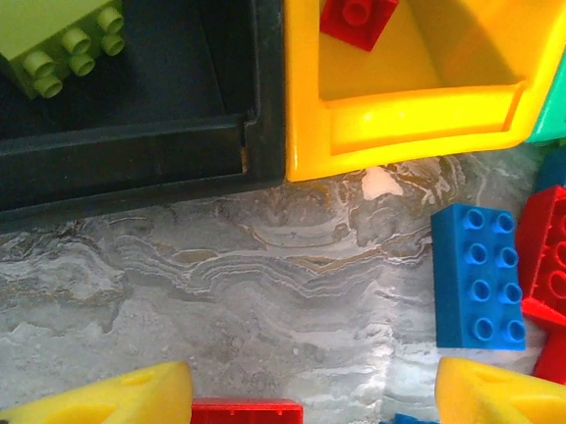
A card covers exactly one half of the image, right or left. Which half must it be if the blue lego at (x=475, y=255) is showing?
left
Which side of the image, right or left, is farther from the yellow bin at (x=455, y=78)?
left
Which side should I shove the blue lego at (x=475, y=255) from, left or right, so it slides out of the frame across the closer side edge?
left
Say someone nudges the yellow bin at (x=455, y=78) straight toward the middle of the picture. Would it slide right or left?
left
